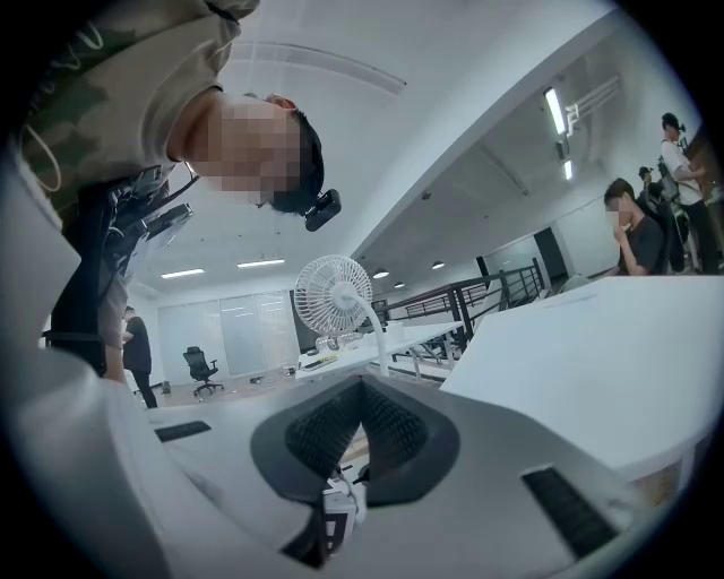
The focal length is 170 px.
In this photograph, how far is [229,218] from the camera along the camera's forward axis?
313.3 cm

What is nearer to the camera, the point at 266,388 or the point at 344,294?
the point at 344,294

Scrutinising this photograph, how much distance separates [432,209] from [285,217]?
3.777 metres

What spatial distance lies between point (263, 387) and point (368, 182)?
4.034 meters

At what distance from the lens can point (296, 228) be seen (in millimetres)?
4333

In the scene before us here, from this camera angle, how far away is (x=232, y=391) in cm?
250.0

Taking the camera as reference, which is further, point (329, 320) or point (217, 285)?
point (217, 285)

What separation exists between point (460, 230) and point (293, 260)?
5767 millimetres

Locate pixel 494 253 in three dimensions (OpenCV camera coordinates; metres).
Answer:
(5.401, -1.323, 5.754)

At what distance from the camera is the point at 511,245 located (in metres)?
5.075

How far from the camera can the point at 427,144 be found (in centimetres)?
136.0

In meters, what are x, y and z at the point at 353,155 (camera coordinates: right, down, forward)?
(-0.131, -2.270, 2.507)

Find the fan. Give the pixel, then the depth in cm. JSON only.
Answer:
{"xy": [334, 295], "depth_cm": 27.3}

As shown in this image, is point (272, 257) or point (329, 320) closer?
point (329, 320)

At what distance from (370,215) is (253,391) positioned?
360.9 centimetres

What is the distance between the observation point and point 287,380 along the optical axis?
114.44 inches

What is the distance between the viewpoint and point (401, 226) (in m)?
4.665

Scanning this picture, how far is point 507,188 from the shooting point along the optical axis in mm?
3418
